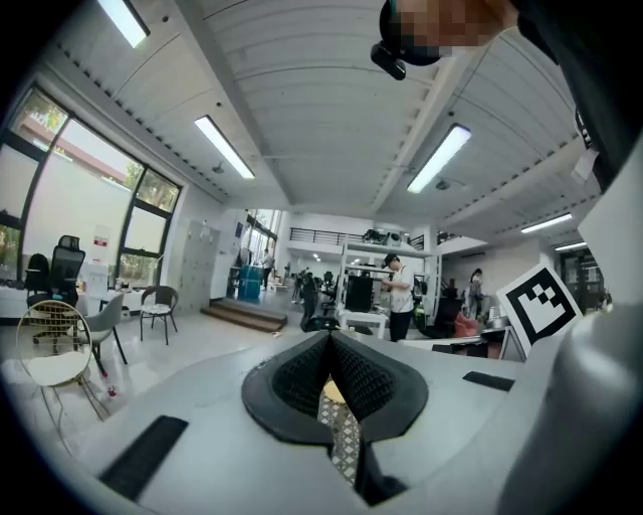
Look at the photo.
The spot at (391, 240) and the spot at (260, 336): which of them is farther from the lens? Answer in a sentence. Depth comparison of the spot at (391, 240) and the spot at (260, 336): the farther is the spot at (391, 240).
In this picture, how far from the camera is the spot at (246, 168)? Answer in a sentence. By my estimate, the spot at (246, 168) is 1.86m from the camera.
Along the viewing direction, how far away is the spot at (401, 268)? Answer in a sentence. In camera coordinates, the spot at (401, 268) has a depth of 2.11m.
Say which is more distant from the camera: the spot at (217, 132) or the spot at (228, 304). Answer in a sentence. In this photo, of the spot at (217, 132) and the spot at (228, 304), the more distant one is the spot at (228, 304).
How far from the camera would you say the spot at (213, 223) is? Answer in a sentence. Seen from the camera, the spot at (213, 223) lies at a depth of 3.33m.
